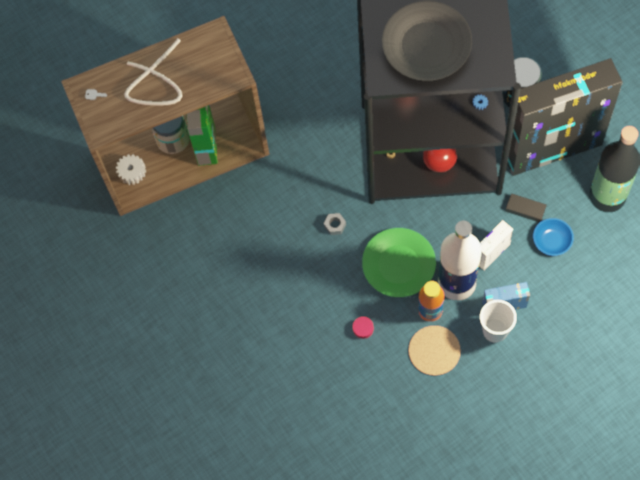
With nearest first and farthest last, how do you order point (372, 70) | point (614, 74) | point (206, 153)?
1. point (372, 70)
2. point (614, 74)
3. point (206, 153)

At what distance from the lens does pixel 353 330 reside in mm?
2937

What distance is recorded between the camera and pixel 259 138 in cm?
306.1

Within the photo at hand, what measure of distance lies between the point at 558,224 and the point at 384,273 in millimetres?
368

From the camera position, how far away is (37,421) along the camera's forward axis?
2909 millimetres

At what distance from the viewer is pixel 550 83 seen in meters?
2.798

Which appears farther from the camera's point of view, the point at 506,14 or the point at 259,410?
the point at 259,410

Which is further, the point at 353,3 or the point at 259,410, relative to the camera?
the point at 353,3

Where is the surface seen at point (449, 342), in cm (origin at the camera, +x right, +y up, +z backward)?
(25.7, -20.4, -292.3)

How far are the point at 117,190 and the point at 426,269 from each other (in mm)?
666

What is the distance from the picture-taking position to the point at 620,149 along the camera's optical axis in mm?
2785

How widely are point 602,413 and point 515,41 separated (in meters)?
0.831

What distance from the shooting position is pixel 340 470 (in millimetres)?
2846

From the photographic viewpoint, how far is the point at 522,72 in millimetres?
3011

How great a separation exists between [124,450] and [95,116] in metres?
0.655

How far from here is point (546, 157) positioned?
9.896 ft

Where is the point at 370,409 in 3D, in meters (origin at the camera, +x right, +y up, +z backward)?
(0.099, -0.333, -2.886)
